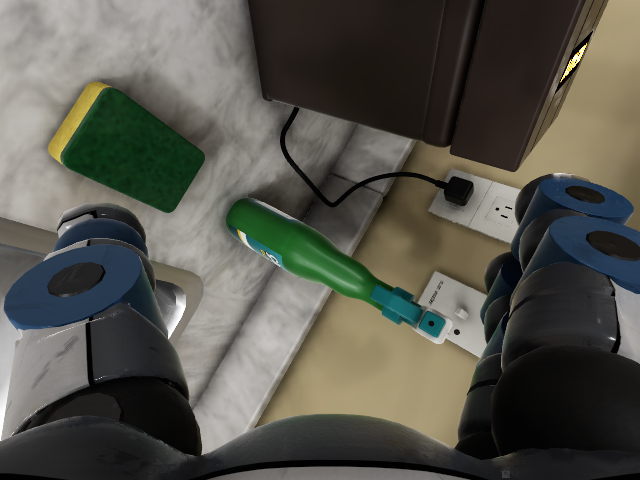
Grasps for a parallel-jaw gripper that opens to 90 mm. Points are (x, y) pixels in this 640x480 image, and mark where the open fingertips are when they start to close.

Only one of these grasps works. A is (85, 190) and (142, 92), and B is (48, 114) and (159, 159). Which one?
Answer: A

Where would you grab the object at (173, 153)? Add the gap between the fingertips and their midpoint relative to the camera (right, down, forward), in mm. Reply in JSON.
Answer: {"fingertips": [[102, 196], [159, 107]], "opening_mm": 87, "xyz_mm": [-156, -74, 274]}

